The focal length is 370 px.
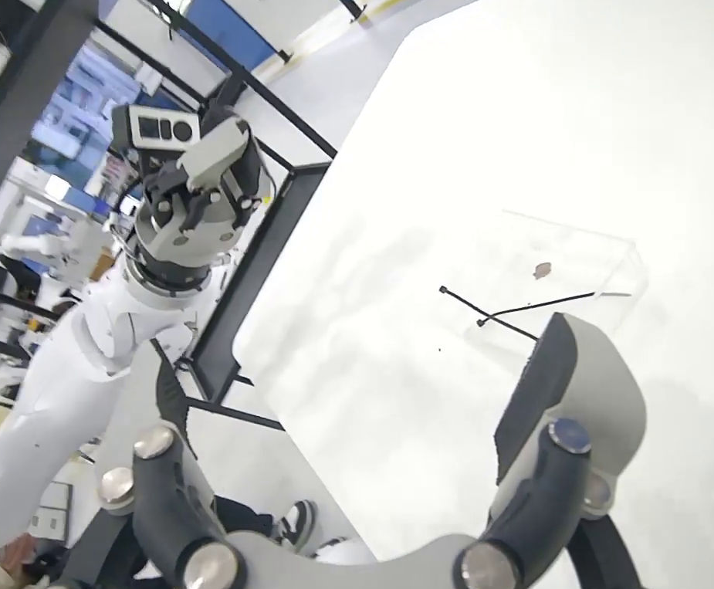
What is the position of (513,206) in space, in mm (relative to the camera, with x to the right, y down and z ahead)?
(132, -75, 313)

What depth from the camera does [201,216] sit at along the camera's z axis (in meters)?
0.266

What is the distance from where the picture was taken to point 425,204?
391 mm

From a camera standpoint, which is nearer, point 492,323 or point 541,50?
point 492,323

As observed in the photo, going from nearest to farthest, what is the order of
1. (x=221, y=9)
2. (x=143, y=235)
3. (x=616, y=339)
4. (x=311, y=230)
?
(x=616, y=339) < (x=143, y=235) < (x=311, y=230) < (x=221, y=9)

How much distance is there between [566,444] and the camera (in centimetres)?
7.3

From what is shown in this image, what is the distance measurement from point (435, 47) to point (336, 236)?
29.3 cm

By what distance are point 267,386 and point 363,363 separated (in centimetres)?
14.5

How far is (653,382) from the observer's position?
19.9cm

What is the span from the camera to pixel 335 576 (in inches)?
2.46

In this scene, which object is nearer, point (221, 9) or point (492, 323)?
point (492, 323)

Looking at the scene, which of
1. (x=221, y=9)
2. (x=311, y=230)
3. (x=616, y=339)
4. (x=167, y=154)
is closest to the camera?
(x=616, y=339)

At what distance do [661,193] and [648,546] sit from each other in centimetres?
20.7

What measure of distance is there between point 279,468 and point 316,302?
985mm

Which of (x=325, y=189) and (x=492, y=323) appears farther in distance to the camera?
(x=325, y=189)

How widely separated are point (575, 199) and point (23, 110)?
89.1cm

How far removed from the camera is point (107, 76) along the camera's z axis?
1.888 meters

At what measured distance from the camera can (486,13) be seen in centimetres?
44.8

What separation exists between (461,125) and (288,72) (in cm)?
218.9

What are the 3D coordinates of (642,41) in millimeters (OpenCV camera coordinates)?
(235, -208, 285)

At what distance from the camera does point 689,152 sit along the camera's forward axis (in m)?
0.230

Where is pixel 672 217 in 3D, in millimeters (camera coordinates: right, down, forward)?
(198, -49, 224)

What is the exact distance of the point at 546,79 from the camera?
0.342 meters
